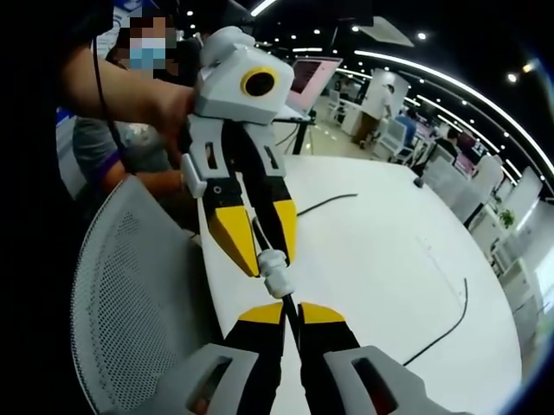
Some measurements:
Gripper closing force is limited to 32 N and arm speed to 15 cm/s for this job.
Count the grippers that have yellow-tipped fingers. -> There are two grippers with yellow-tipped fingers.
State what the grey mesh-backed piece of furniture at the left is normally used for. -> It is a chair, used for sitting on.
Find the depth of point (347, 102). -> 3.49 m or so.
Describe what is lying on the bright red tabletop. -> The tabletop is white, not red, and thin black cable-like pieces are lying on it.
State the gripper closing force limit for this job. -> 32 N
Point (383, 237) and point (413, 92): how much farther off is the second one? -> Depth difference is 3.24 m.
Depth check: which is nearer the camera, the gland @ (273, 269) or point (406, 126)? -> The gland @ (273, 269).
